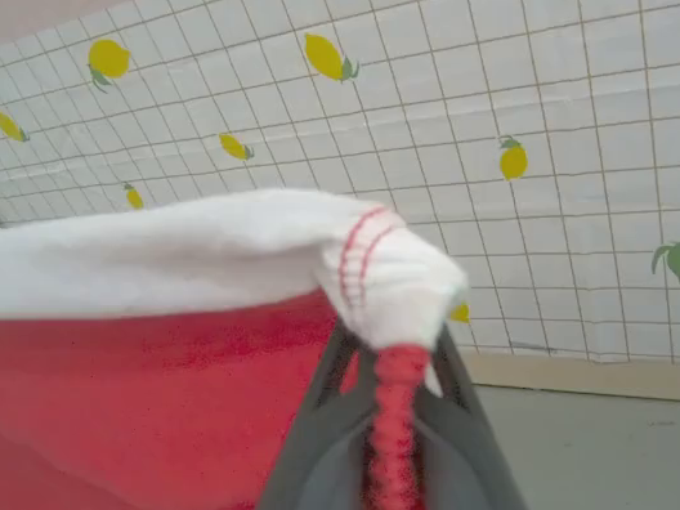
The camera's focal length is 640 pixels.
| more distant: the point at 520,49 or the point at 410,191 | point at 410,191 |
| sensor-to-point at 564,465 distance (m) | 0.74 |
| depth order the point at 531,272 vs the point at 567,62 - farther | point at 531,272 |
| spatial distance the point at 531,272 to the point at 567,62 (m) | 0.25 |
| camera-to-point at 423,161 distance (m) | 0.71 |
